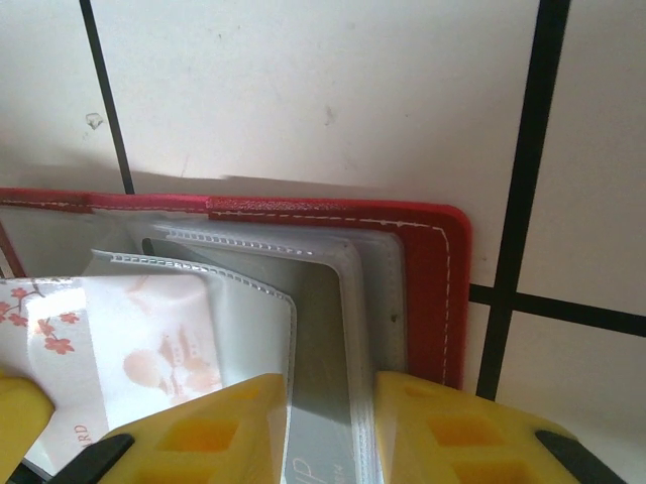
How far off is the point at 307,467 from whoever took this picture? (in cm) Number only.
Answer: 10.3
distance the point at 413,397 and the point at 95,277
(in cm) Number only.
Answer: 7.5
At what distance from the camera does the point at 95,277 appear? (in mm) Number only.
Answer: 92
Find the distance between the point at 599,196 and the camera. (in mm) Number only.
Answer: 62
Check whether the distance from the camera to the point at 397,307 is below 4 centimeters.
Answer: nope
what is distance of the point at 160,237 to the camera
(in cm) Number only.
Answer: 9.6
